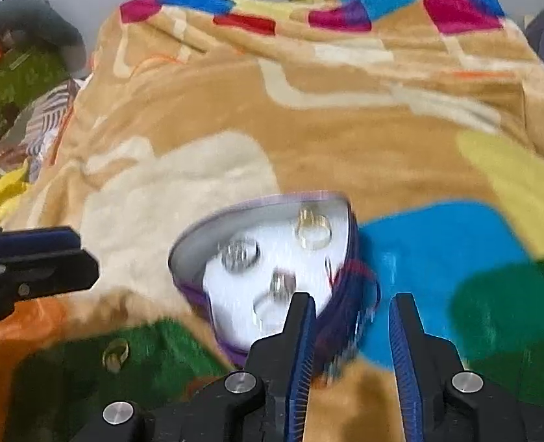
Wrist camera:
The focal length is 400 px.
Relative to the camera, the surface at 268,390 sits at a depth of 0.08 m.
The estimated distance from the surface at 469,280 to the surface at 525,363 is 0.05 m.
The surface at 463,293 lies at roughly 0.18 m from the camera.
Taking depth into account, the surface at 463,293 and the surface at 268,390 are 0.13 m apart.
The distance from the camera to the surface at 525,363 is 0.14 m.
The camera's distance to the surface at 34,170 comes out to 0.70 m.
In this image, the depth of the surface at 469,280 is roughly 0.18 m.
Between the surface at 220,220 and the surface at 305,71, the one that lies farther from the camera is the surface at 305,71.
